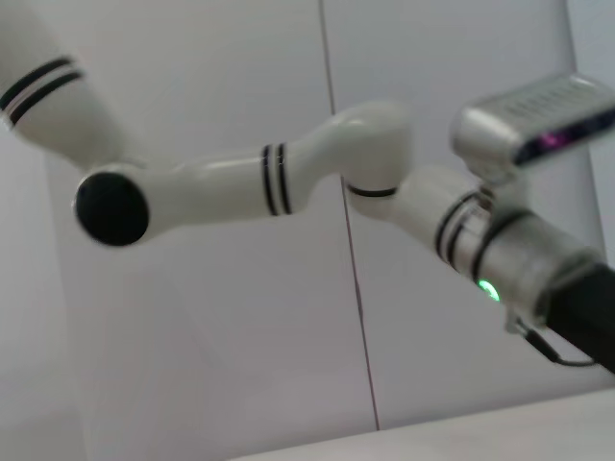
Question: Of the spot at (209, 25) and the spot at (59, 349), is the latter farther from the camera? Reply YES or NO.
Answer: YES.

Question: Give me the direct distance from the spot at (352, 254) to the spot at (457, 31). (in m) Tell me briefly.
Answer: approx 0.336 m

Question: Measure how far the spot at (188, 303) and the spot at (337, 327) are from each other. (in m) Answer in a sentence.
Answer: My estimate is 0.202 m.

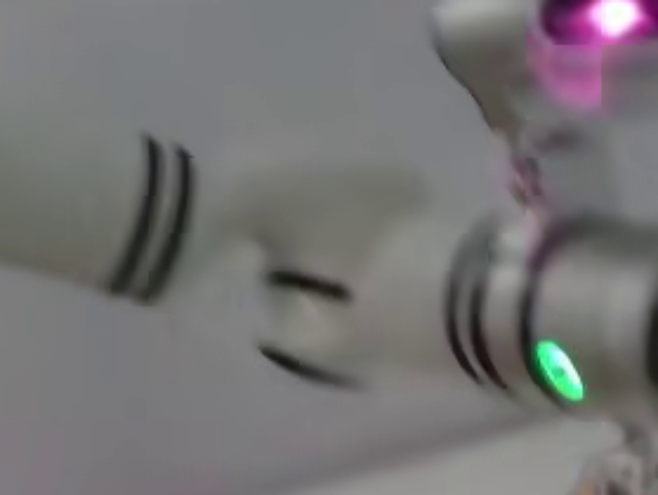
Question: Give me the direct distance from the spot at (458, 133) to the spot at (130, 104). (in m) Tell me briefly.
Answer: approx 0.172 m

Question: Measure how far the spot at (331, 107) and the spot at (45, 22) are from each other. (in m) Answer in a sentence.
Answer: My estimate is 0.153 m.

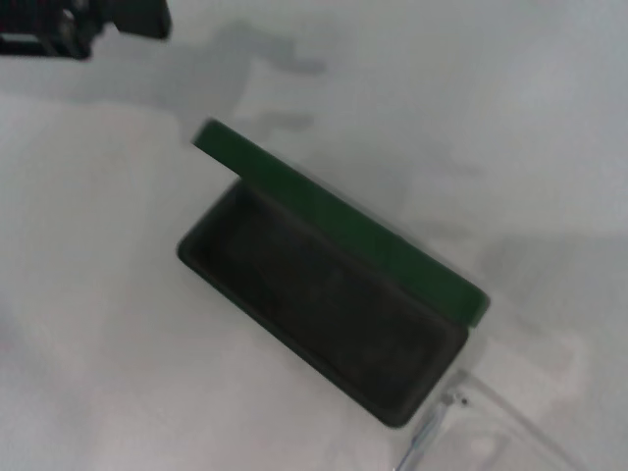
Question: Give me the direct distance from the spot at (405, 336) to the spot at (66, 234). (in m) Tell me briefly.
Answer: approx 0.221 m

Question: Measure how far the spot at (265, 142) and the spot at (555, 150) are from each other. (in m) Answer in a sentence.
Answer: My estimate is 0.172 m.

